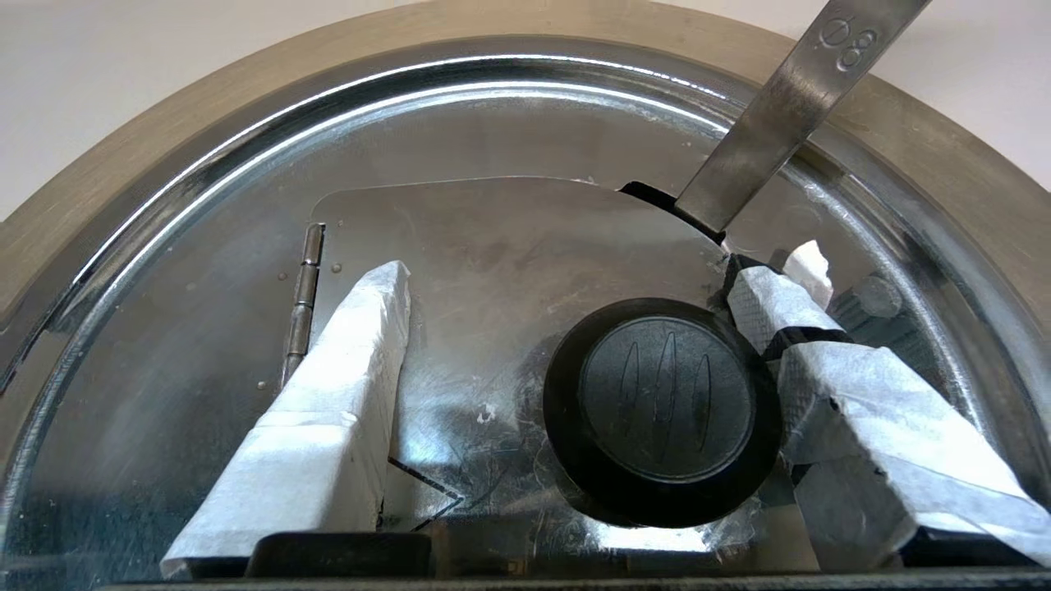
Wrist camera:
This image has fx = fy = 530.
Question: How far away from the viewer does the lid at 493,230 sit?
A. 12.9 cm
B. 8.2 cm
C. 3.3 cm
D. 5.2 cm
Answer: A

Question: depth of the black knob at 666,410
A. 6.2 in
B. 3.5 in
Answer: B

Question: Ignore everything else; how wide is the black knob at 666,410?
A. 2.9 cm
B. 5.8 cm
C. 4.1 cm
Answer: C

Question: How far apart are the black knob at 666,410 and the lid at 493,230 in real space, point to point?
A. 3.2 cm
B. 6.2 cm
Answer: B

